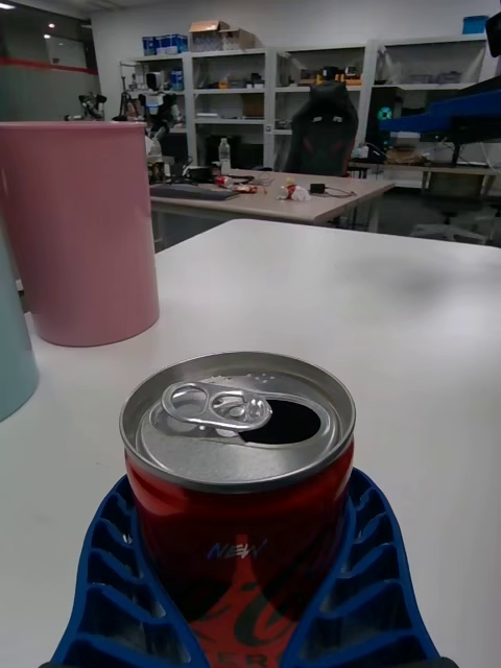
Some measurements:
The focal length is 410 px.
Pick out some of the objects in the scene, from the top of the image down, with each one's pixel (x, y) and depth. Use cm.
1. blue box: [474, 24]; 498.3 cm
2. cardboard box: [205, 36]; 623.2 cm
3. cardboard box: [233, 39]; 606.5 cm
4. blue box: [171, 43]; 644.9 cm
5. blue box: [150, 45]; 657.6 cm
6. white metal shelf: [253, 51]; 604.9 cm
7. white metal shelf: [171, 56]; 642.6 cm
8. blue box: [176, 79]; 670.6 cm
9. white metal shelf: [458, 86]; 532.4 cm
10. white metal shelf: [290, 89]; 605.3 cm
11. white metal shelf: [221, 91]; 641.2 cm
12. white metal shelf: [227, 121]; 665.4 cm
13. black office chair: [324, 130]; 296.7 cm
14. clear plastic bottle: [224, 148]; 233.8 cm
15. black keyboard: [189, 191]; 179.4 cm
16. pink plastic cup: [75, 200]; 38.0 cm

